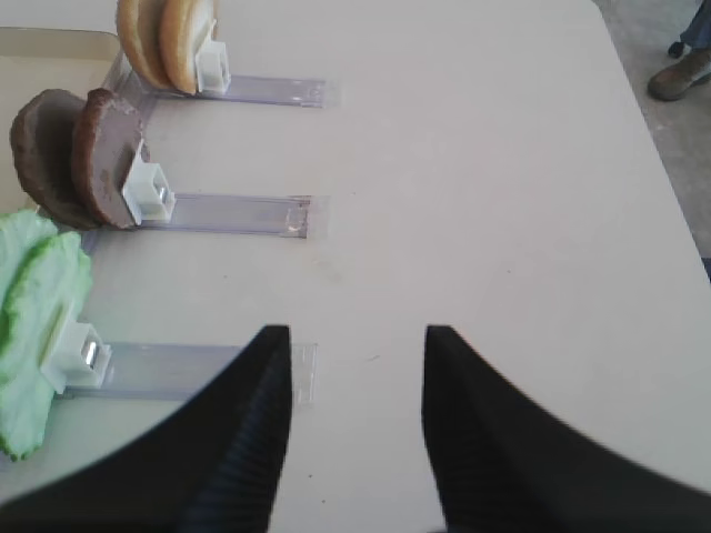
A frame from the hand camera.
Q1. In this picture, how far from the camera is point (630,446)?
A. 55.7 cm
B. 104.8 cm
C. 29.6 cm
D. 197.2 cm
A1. C

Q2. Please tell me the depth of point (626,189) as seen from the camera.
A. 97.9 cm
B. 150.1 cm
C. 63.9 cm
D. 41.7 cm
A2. D

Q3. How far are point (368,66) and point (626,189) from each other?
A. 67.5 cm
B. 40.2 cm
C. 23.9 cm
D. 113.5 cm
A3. C

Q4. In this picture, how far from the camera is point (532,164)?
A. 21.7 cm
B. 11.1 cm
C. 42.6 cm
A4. C

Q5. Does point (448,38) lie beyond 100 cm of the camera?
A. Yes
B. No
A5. B

